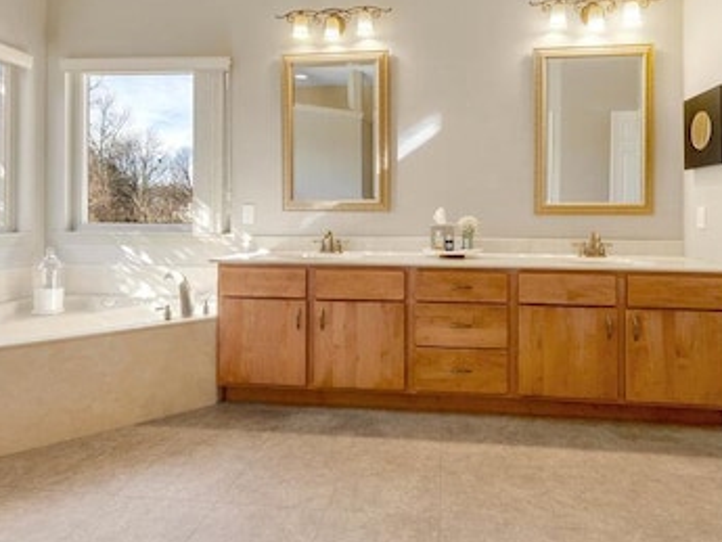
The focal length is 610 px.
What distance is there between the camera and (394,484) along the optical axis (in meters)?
2.46

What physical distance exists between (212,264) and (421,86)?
174 centimetres

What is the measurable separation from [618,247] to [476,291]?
1020mm

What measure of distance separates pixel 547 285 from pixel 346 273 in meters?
1.06

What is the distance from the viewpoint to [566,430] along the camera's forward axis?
10.1 ft

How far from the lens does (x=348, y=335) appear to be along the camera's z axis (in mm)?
3334

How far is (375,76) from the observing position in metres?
3.74

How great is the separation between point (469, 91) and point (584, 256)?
1220 millimetres

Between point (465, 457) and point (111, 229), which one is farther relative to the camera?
point (111, 229)

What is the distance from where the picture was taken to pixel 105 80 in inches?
160

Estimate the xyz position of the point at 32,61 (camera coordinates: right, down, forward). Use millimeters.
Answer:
(-2131, -1366, 3939)

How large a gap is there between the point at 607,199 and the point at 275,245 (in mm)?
2082

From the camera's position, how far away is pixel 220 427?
10.3 feet

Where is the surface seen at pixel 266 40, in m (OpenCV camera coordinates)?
(-0.61, -1.50, 3.87)

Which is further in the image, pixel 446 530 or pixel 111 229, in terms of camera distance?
pixel 111 229

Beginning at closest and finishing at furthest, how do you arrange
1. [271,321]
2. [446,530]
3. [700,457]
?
[446,530] → [700,457] → [271,321]

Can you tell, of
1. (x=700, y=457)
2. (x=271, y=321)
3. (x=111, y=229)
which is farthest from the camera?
(x=111, y=229)

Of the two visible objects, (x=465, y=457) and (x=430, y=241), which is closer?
(x=465, y=457)

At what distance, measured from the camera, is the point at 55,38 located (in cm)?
405

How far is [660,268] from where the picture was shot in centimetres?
299

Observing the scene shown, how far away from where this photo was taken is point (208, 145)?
3.95m

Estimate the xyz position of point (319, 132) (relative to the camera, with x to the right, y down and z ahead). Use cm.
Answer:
(-26, -89, 384)

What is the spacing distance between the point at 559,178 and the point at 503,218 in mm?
413
